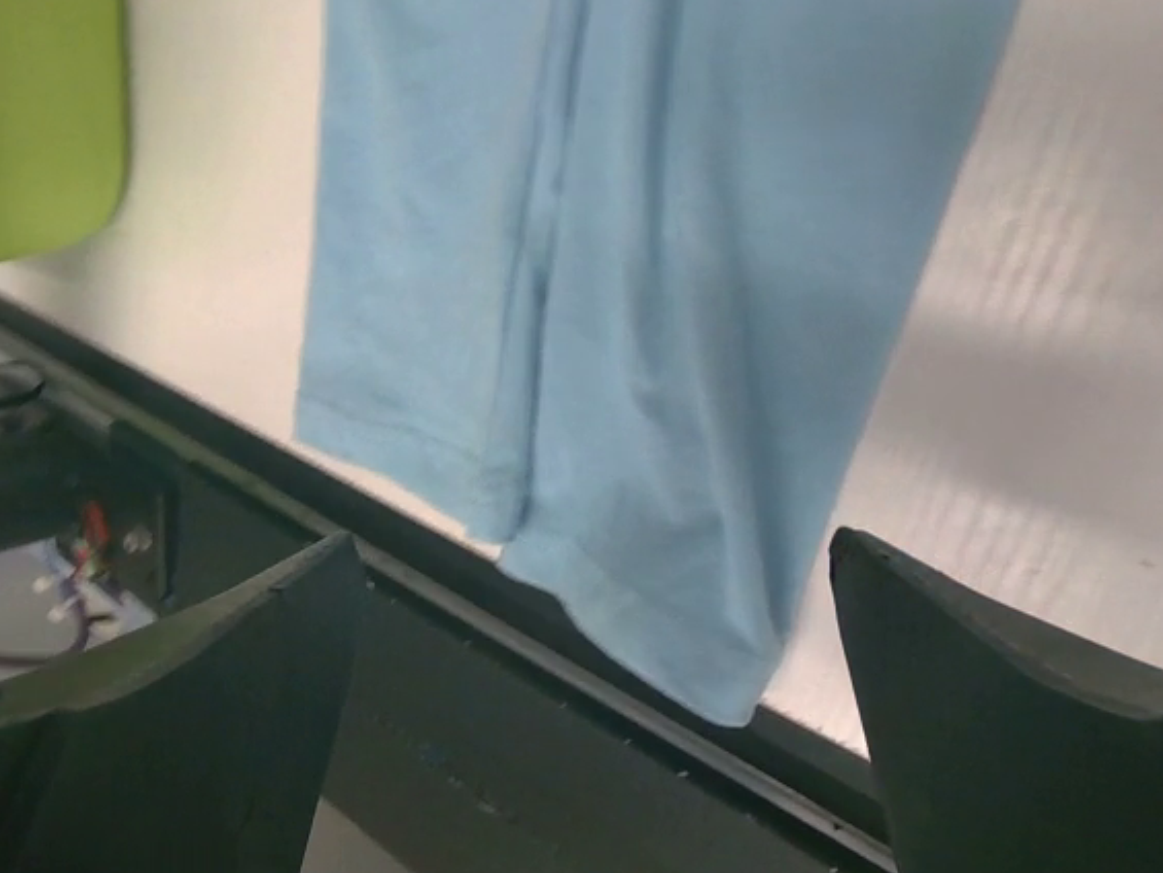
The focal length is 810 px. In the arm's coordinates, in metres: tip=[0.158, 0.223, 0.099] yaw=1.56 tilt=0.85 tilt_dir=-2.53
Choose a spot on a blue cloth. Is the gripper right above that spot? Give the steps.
Blue cloth: pixel (635, 190)
Spot straight below the gripper: (773, 446)
Offset right in the picture ≈ -0.044 m
Offset up in the picture ≈ 0.070 m
Picture right, in the arm's axes = (cos(yaw), sin(yaw)) = (cos(1.56), sin(1.56)) = (0.011, 1.000)
Picture up, in the arm's axes = (-sin(yaw), cos(yaw)) = (-1.000, 0.011)
Move = offset right × picture right + offset up × picture up = -0.044 × (0.011, 1.000) + 0.070 × (-1.000, 0.011) = (-0.070, -0.043) m
New position = tip + move = (0.158, 0.223) + (-0.070, -0.043) = (0.088, 0.180) m
Length of the move = √((-0.070)² + (-0.043)²) = 0.082 m
Lined up (within 0.02 m)? 0.082 ≥ 0.02, so no
